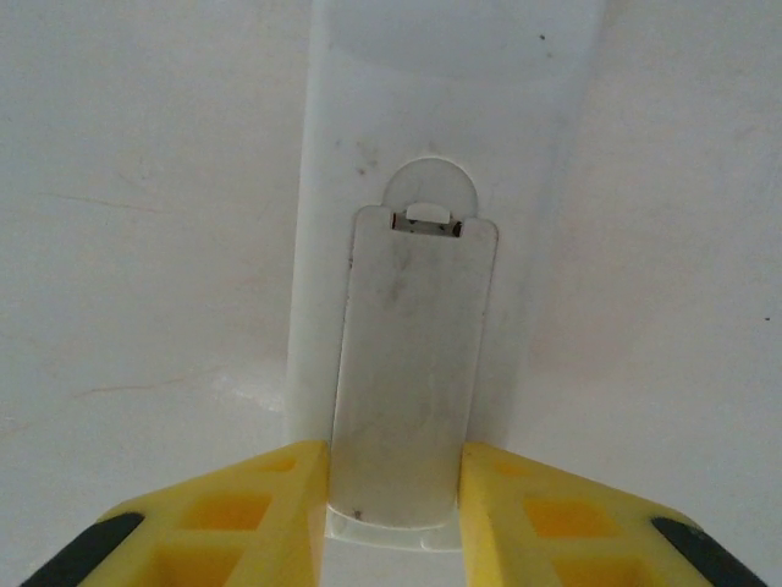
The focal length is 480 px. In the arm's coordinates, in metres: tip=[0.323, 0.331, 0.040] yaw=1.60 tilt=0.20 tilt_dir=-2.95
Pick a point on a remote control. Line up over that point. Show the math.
Remote control: at (428, 110)
Where the gripper would land: (395, 465)
Error right in the image ≈ 0.005 m
Error up in the image ≈ 0.066 m
Image right, in the arm's axes = (cos(yaw), sin(yaw)) = (cos(1.60), sin(1.60)) = (-0.029, 1.000)
Image up, in the arm's axes = (-sin(yaw), cos(yaw)) = (-1.000, -0.029)
Move = error right × image right + error up × image up = 0.005 × (-0.029, 1.000) + 0.066 × (-1.000, -0.029) = (-0.066, 0.003) m
New position = tip + move = (0.323, 0.331) + (-0.066, 0.003) = (0.257, 0.334) m
Length of the move = √((-0.066)² + 0.003²) = 0.066 m
Lined up already (within 0.02 m)? 0.066 ≥ 0.02, so no
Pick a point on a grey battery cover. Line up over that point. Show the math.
Grey battery cover: at (416, 368)
Where the gripper would land: (395, 465)
Error right in the image ≈ 0.004 m
Error up in the image ≈ 0.021 m
Image right, in the arm's axes = (cos(yaw), sin(yaw)) = (cos(1.60), sin(1.60)) = (-0.029, 1.000)
Image up, in the arm's axes = (-sin(yaw), cos(yaw)) = (-1.000, -0.029)
Move = error right × image right + error up × image up = 0.004 × (-0.029, 1.000) + 0.021 × (-1.000, -0.029) = (-0.021, 0.003) m
New position = tip + move = (0.323, 0.331) + (-0.021, 0.003) = (0.302, 0.334) m
Length of the move = √((-0.021)² + 0.003²) = 0.021 m
Lined up already (within 0.02 m)? 0.021 ≥ 0.02, so no
